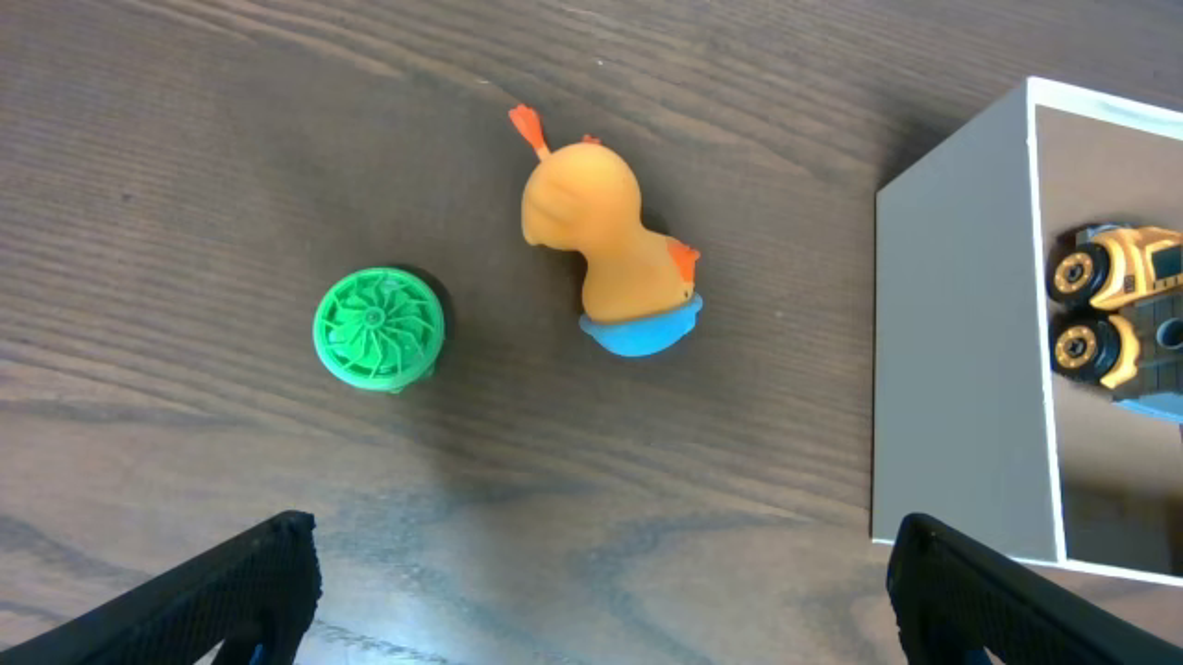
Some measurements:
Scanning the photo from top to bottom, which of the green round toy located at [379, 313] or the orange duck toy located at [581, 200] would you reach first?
the orange duck toy
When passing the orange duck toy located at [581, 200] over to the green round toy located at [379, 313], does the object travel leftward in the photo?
yes
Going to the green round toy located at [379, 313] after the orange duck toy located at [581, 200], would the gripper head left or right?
left
